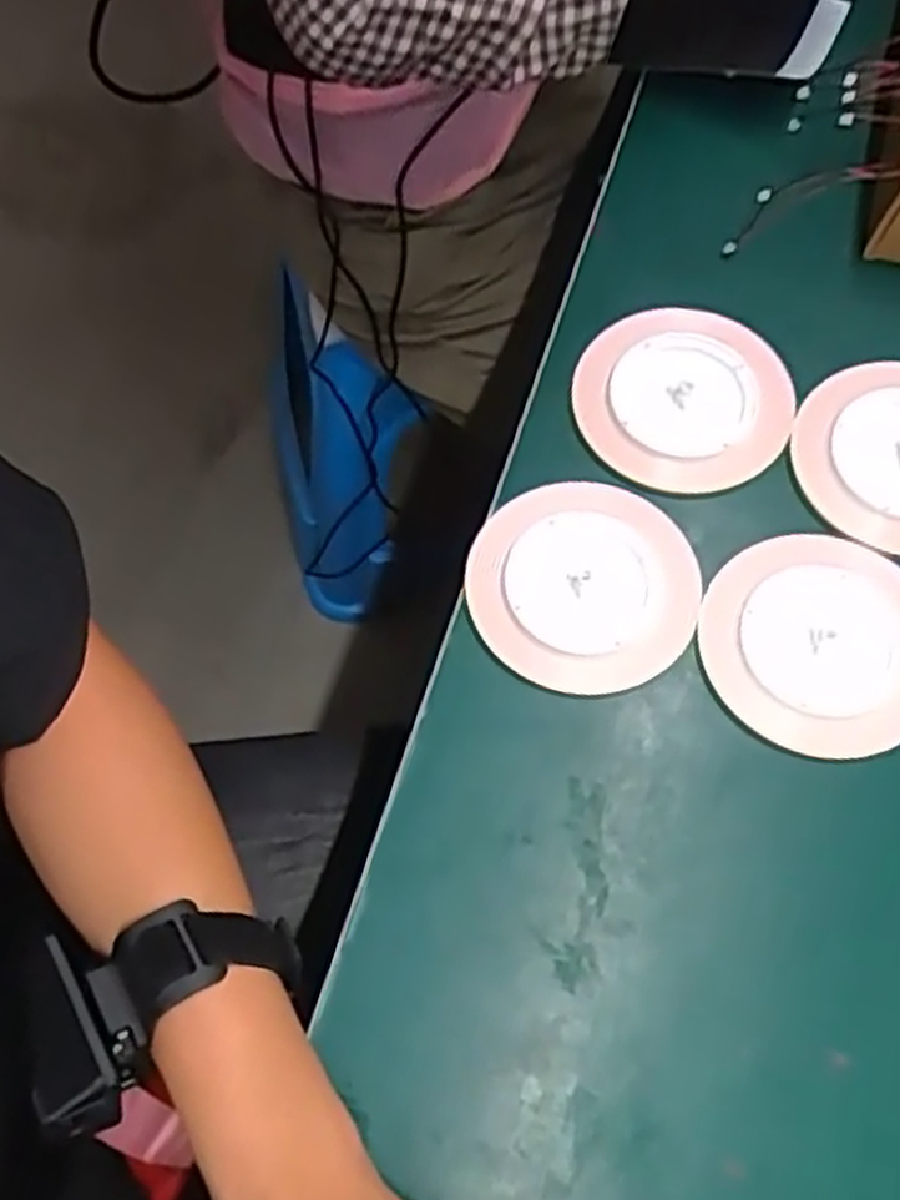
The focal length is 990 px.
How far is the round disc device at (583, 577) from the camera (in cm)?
44.5
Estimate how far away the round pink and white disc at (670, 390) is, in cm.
47.7
